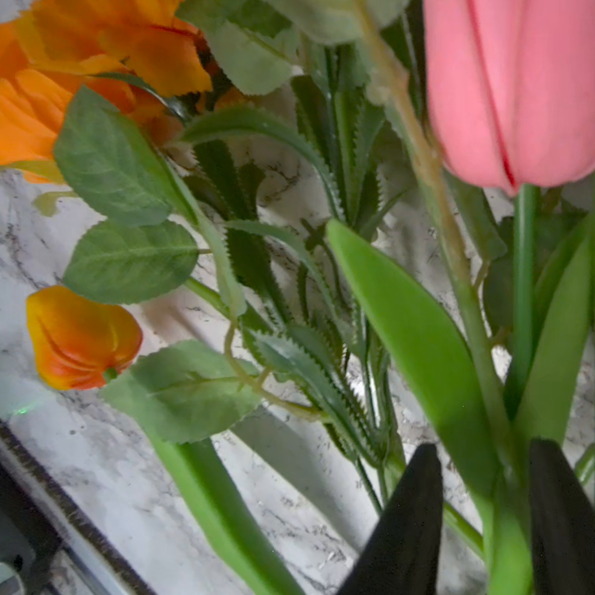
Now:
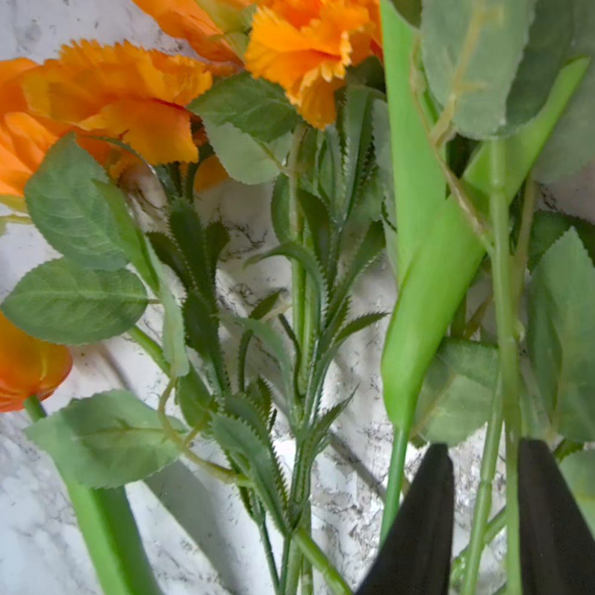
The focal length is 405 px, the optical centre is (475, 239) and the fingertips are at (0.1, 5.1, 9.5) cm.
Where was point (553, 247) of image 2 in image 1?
out of view
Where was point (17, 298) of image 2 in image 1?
[73, 267]
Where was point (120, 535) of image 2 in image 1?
[217, 489]
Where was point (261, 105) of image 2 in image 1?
out of view
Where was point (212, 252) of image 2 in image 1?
[248, 187]
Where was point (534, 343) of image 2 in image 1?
out of view
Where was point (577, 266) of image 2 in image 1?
out of view
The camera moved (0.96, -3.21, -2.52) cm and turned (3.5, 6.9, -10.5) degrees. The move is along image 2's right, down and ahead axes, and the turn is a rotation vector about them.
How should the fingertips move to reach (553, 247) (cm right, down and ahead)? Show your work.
In image 1: out of view, so can't triangulate
Estimated depth ≈ 11.3 cm
Right of the camera = (x − centre x) × depth ÷ focal length = (553 − 475) × 11.3 ÷ 405 = 2.2 cm
Down from the camera = (y − centre y) × depth ÷ focal length = (247 − 239) × 11.3 ÷ 405 = 0.2 cm
From the fingertips = (right, down, depth) − fingertips = (2.2, 0.2, 11.3) − (0.1, 5.1, 9.5) = (2.1, -4.9, 1.8) cm
If I closed now, would that point be between the fingertips? no
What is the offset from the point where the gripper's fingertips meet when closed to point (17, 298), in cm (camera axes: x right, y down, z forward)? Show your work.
In image 1: (73, 267)
Lens distortion: small
Corrected for the turn = (73, 267) rotated by (-3.5, -6.9, 10.5) degrees = (-38, 208)
Parallax in y = 208 − 298 = -90 px
Pixels from centre = 208 − 239 = -31 px
Depth = (focal length × move down − pixels from centre × move ahead) ÷ parallax = (405 × (-3.21) − (-31) × (-2.52)) ÷ (-90) = (-1300.05 − 78.12) ÷ (-90) = -1378.17 ÷ (-90) = 15.3 cm
Right of the camera ≈ -17.4 cm
Down from the camera ≈ 2.1 cm
From the fingertips = (right, down, depth) − fingertips = (-17.4, 2.1, 15.3) − (0.1, 5.1, 9.5) = (-17.5, -3.0, 5.8) cm
If I closed now, would that point be between the fingertips? no
